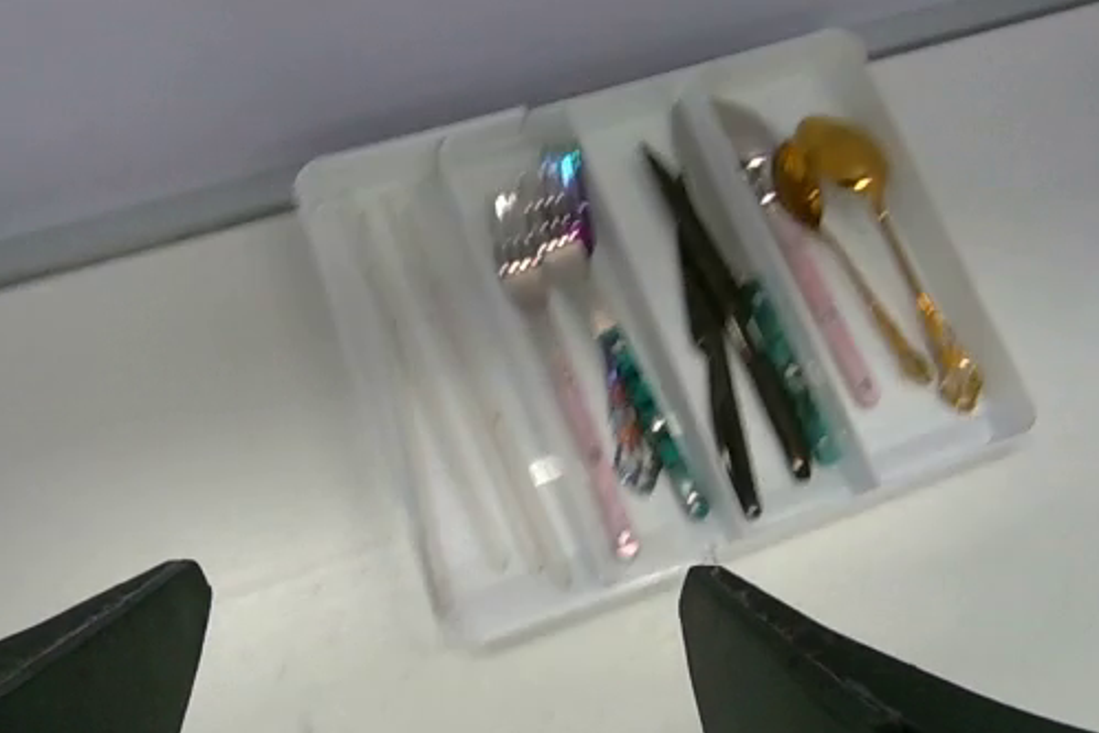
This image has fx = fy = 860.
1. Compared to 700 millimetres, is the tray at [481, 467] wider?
no
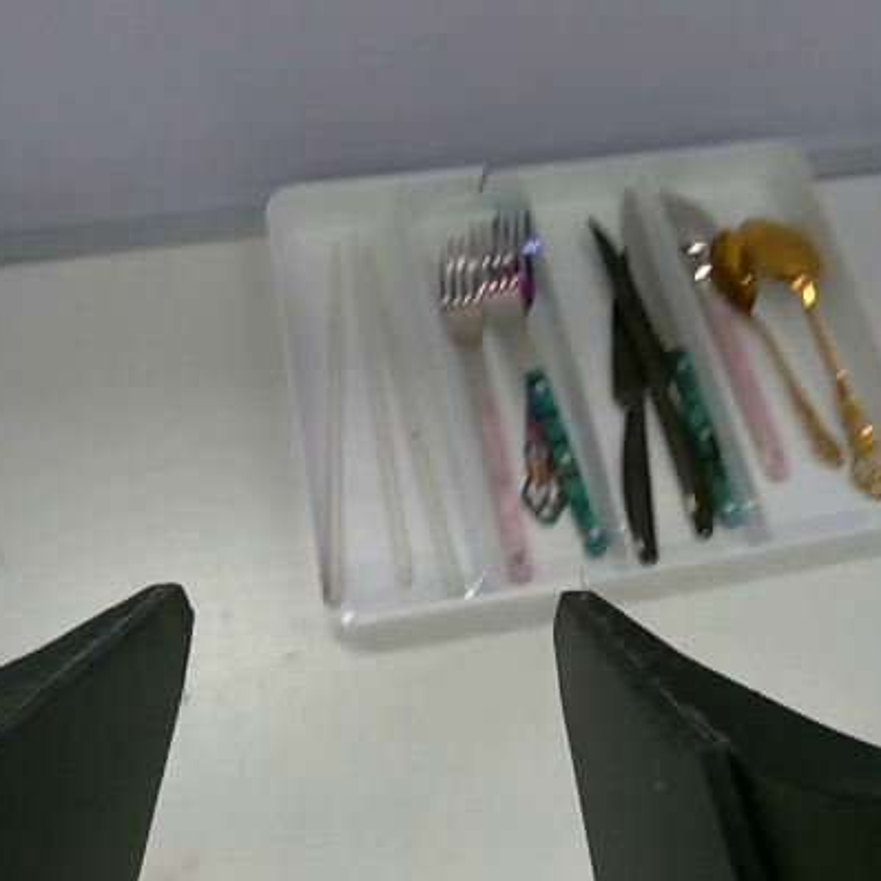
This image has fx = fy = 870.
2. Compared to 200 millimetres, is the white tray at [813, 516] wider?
yes
